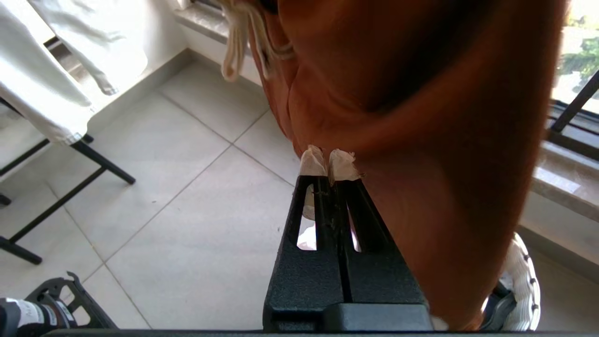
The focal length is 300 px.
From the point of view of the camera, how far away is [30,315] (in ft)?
1.350

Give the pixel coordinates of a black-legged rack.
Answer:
[70, 196]
